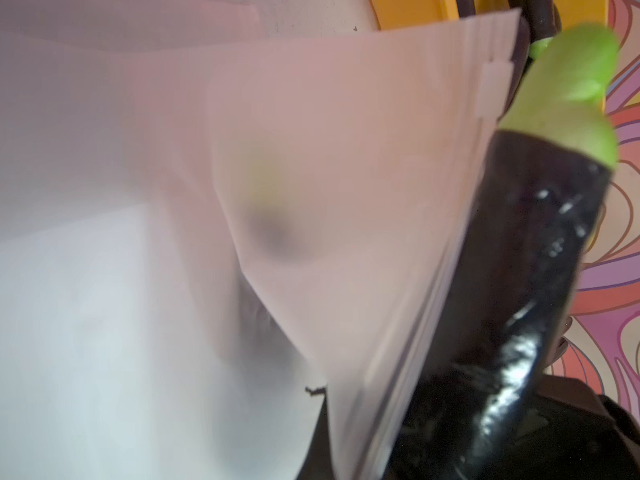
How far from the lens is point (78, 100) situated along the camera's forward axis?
119mm

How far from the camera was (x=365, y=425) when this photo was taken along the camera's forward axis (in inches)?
2.76

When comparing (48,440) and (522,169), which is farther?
(48,440)

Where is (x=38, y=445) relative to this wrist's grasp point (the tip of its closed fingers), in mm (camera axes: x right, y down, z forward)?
(-124, 31, 27)

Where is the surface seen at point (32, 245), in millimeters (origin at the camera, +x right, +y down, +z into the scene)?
(-113, 2, 116)

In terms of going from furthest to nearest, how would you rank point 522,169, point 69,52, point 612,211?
point 612,211 → point 69,52 → point 522,169

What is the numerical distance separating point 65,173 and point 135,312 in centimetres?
6.1

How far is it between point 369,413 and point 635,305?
58.3cm

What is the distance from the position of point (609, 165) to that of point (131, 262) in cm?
16.5

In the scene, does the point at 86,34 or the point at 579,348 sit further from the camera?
the point at 579,348

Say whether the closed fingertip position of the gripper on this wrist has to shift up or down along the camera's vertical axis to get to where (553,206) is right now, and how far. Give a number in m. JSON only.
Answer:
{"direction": "up", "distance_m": 0.056}

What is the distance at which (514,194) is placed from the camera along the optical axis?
0.06 metres

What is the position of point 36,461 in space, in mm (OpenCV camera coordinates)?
(-117, 86, 123)

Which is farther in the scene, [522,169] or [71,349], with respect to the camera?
[71,349]

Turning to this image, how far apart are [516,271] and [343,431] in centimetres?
5.6

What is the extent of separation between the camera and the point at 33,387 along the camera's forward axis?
118 mm

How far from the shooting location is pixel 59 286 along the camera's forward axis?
119 millimetres

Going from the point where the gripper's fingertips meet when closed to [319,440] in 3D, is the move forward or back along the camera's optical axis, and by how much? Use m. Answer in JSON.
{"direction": "back", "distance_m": 0.029}

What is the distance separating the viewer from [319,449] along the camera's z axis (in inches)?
2.51

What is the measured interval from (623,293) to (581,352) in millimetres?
135

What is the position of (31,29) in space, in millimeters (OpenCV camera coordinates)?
(-110, -76, 111)

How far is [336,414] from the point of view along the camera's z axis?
0.07 meters

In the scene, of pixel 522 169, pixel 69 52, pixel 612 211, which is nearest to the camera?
pixel 522 169

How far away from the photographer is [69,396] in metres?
0.12

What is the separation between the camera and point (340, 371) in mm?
90

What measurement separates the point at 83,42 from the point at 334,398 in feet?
0.53

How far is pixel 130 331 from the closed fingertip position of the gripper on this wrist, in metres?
0.10
